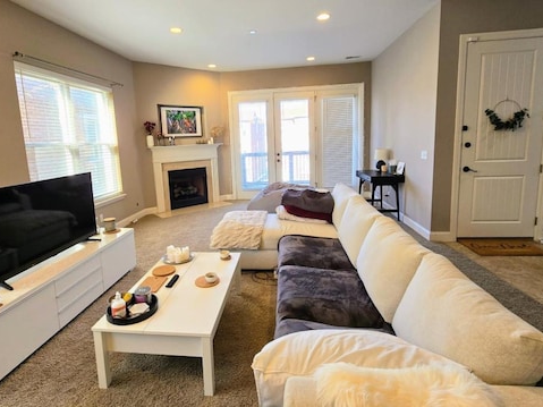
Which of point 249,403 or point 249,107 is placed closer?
point 249,403

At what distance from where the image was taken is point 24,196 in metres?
2.31

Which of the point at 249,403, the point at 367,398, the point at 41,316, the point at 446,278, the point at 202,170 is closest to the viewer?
the point at 367,398

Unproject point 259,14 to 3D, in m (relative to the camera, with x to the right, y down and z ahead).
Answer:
(-0.15, -2.18, 3.91)

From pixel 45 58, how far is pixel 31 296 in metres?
2.92

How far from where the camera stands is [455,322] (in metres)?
1.13

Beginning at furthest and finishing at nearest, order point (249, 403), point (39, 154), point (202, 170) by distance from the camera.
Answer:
point (202, 170) > point (39, 154) > point (249, 403)

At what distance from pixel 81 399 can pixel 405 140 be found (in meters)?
4.88

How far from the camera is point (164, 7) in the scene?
3.54 metres

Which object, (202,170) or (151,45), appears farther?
(202,170)

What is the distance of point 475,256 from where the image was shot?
3.75 m

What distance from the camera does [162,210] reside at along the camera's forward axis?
621cm

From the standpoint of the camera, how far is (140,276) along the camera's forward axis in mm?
3331

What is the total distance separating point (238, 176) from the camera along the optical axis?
7.27 metres

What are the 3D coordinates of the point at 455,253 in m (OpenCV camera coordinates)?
(2.00, 0.55, 3.85)

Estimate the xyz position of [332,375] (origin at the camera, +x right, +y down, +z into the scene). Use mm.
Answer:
(158, 449, 897)

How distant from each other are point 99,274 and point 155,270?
77 centimetres

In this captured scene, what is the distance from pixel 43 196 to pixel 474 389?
2.84 metres

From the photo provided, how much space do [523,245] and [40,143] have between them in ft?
18.2

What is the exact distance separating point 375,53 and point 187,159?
3909 millimetres

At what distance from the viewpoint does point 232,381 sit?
1.87 meters

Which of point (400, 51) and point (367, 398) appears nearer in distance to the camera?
point (367, 398)

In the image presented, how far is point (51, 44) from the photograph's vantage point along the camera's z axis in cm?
374
